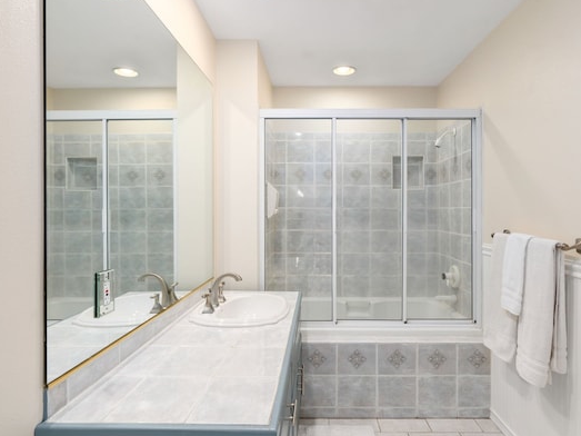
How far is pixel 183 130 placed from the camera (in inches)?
69.1

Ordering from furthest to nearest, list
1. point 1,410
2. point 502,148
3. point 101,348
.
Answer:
point 502,148 → point 101,348 → point 1,410

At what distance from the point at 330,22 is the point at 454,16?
74cm

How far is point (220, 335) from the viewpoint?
1.50 metres

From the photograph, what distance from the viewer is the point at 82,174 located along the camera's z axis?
106 centimetres

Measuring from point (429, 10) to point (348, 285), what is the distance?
1.86 metres

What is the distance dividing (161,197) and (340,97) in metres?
2.23

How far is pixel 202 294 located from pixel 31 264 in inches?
50.2

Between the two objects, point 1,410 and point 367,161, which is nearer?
point 1,410

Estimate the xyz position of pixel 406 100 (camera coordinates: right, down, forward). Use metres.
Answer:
(1.11, -1.12, 3.25)

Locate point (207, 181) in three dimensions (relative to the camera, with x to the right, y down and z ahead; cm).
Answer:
(-50, -22, 215)

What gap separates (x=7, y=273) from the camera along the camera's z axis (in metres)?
0.79

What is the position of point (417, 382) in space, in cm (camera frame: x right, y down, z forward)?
(82, 106, 223)

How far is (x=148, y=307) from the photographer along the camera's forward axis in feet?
4.81

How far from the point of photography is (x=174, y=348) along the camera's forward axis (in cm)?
136

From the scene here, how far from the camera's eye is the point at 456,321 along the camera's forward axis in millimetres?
2424

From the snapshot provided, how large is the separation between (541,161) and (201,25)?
6.60 feet

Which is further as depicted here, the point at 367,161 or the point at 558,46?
the point at 367,161

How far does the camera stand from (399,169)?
2.53 metres

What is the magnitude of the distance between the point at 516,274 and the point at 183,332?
1614mm

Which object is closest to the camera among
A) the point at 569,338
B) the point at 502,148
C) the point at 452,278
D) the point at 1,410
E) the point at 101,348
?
the point at 1,410

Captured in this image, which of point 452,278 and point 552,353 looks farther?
point 452,278

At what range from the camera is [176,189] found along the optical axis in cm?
171
